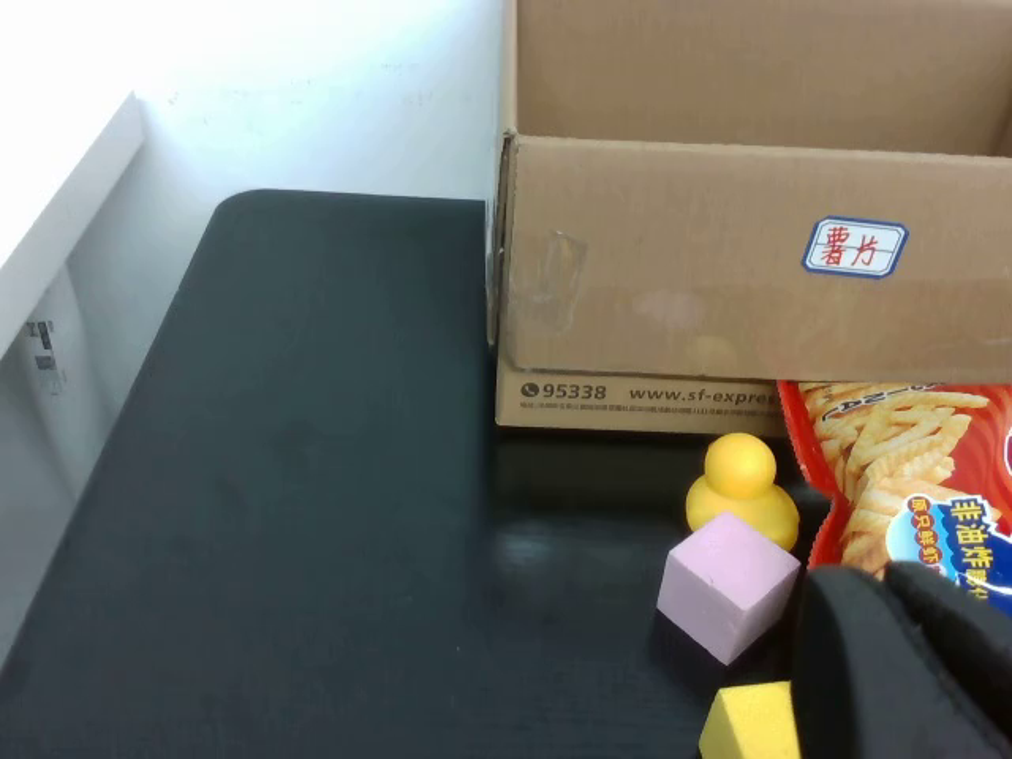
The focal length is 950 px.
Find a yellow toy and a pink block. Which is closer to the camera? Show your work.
Yellow toy: pixel (739, 470), depth: about 40.4 cm
Pink block: pixel (729, 577), depth: about 36.2 cm
Comparison: 36.2 < 40.4
Answer: pink block
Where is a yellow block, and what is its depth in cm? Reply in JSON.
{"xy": [750, 723], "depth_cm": 31.5}
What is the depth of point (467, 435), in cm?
46.4
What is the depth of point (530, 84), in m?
0.555
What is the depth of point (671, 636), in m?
0.379
